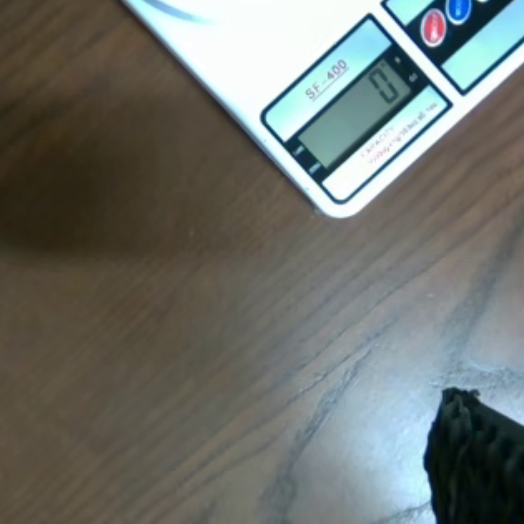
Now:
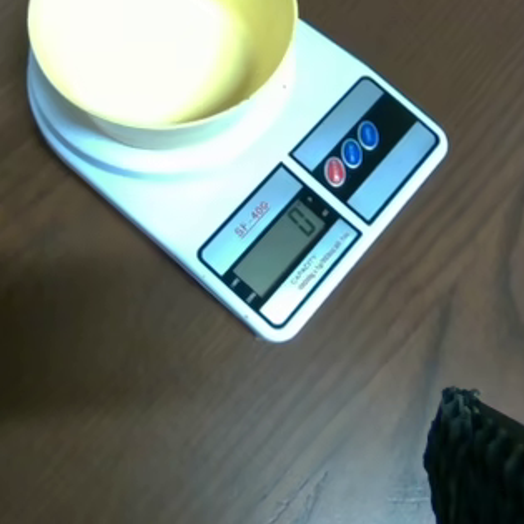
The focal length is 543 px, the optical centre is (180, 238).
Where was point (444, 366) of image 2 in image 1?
[519, 259]
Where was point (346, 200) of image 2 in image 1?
[441, 63]
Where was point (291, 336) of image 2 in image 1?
[353, 213]
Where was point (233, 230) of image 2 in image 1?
[304, 91]
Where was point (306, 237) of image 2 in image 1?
[387, 104]
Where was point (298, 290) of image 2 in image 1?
[368, 164]
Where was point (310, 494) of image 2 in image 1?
[349, 368]
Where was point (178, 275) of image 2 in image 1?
[238, 137]
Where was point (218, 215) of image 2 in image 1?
[289, 72]
